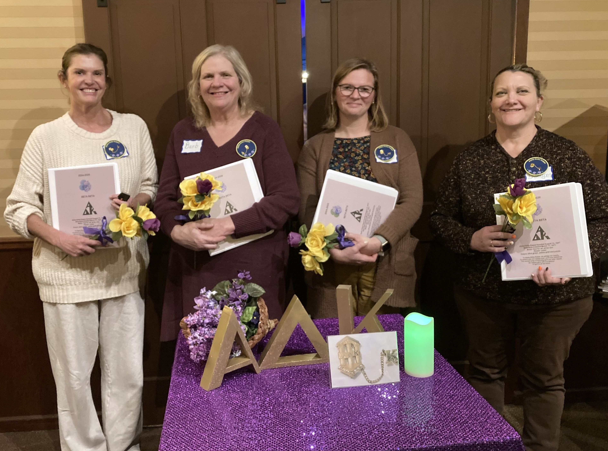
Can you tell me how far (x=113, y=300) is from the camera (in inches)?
93.0

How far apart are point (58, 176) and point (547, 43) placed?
264 cm

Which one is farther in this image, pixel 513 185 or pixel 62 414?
pixel 62 414

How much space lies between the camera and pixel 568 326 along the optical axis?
211 cm

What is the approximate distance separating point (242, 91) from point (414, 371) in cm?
149

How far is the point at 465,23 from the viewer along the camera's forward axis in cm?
284

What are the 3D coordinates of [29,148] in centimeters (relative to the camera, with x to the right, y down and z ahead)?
(-122, -34, 226)

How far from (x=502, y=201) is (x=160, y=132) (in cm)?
187

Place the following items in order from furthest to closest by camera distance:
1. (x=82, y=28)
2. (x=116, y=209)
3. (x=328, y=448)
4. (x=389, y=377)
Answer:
(x=82, y=28) → (x=116, y=209) → (x=389, y=377) → (x=328, y=448)

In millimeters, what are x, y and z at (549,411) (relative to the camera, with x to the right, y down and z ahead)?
(1043, 789, 2161)

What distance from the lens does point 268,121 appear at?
2.37m

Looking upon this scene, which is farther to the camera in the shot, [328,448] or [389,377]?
[389,377]

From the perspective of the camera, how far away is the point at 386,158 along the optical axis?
240cm

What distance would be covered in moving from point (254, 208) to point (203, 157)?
0.36 metres

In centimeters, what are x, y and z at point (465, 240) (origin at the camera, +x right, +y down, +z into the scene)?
(69, 6, 217)

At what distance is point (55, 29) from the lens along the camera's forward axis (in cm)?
270

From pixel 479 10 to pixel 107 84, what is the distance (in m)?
2.02

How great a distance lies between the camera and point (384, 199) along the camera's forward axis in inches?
88.9

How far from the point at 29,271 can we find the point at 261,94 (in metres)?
1.59

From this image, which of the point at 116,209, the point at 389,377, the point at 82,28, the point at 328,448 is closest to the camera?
the point at 328,448

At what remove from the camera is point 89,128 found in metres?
2.34

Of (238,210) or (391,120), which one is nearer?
(238,210)

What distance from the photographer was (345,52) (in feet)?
9.22
